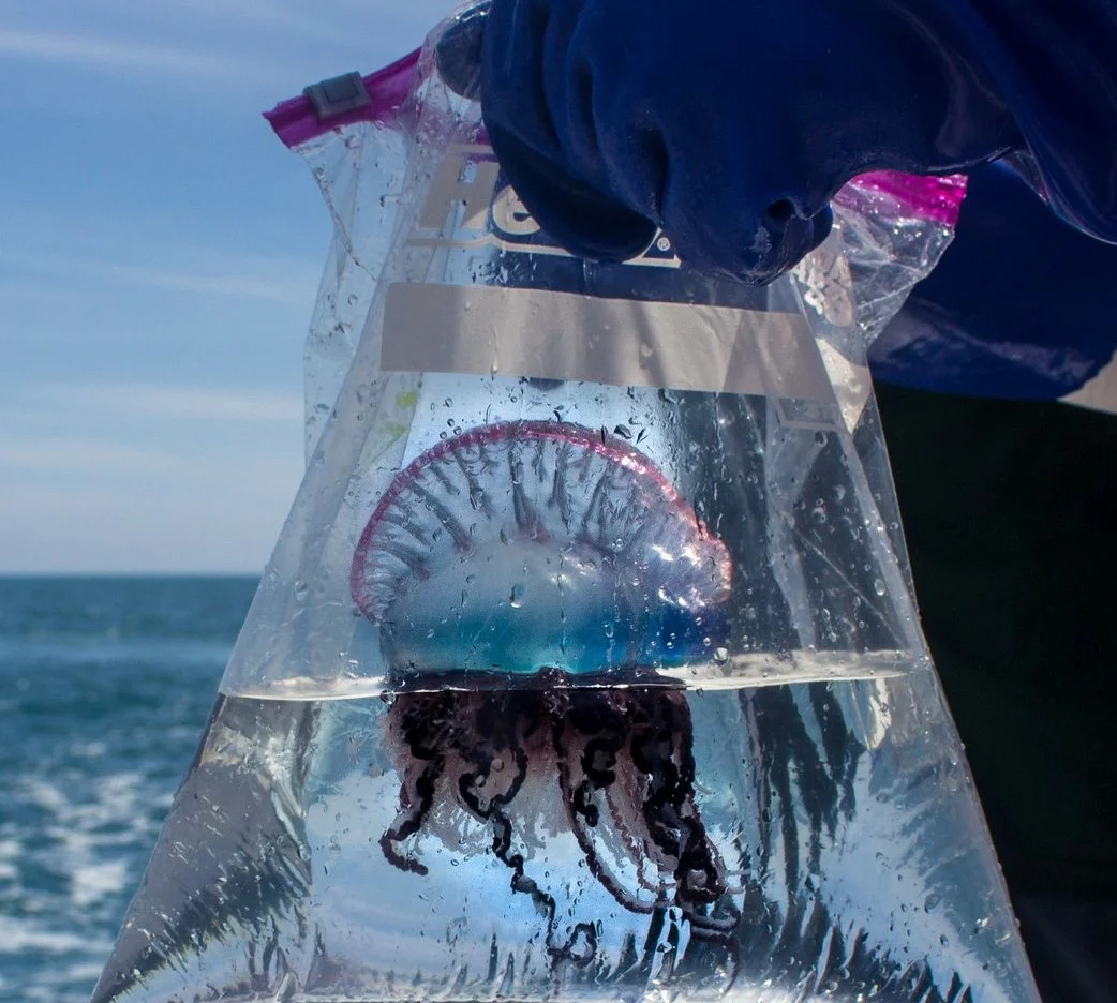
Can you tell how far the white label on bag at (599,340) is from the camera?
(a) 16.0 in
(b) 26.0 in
b
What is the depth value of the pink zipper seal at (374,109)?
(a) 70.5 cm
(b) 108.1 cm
a
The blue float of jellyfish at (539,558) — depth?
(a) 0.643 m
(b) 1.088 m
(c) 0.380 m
a
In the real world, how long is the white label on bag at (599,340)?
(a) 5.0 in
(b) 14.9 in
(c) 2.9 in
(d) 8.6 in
a
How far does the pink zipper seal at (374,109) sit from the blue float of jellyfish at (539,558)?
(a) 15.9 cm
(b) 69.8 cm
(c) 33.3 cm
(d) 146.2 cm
a
